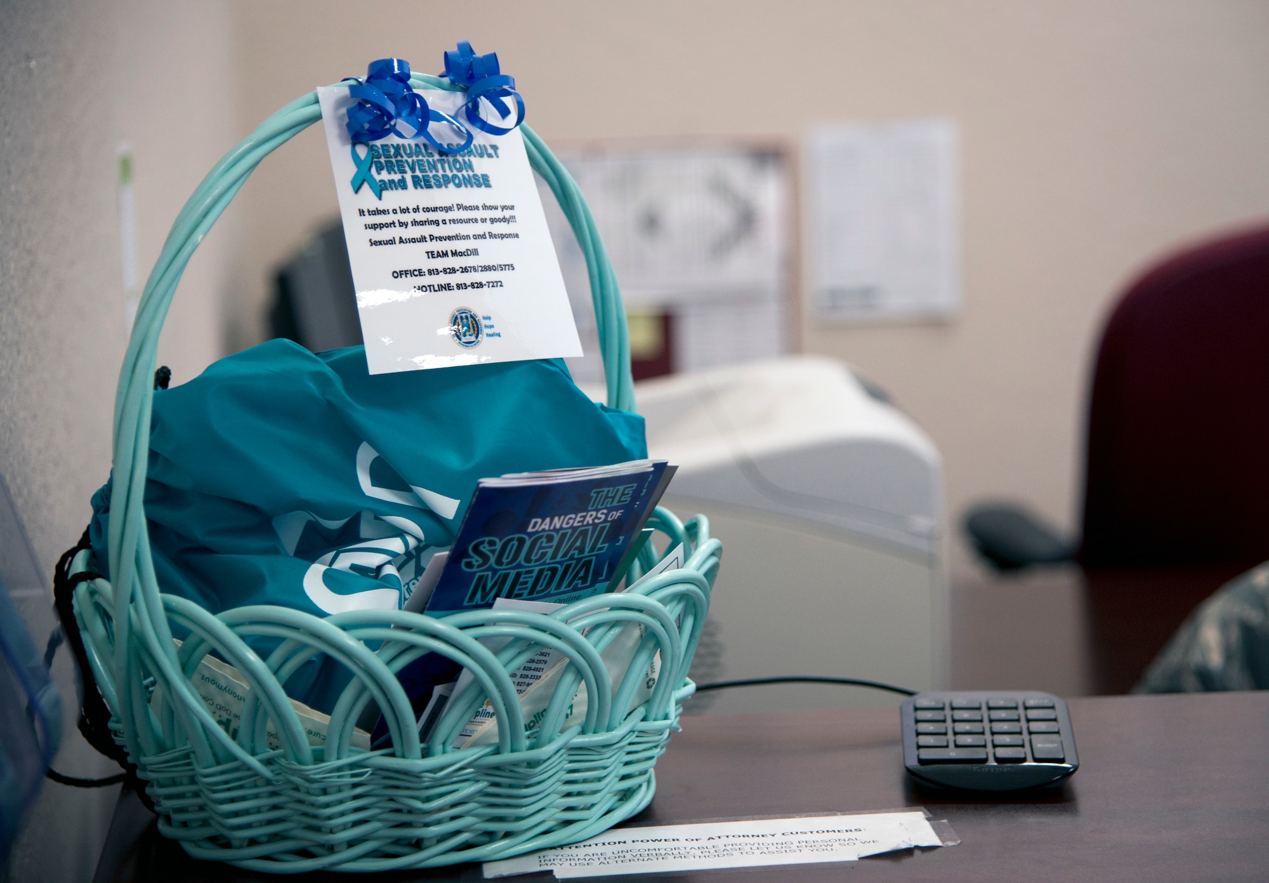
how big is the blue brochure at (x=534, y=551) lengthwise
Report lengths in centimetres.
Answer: 20.2
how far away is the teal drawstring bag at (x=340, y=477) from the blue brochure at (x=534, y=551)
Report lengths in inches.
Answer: 4.6
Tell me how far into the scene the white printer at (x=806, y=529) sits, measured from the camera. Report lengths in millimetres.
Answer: 1399
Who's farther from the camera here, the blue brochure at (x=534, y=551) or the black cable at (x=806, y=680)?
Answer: black cable
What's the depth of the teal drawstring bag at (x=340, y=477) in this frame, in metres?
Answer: 0.780
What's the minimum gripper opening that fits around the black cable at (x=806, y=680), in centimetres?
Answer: 0.3
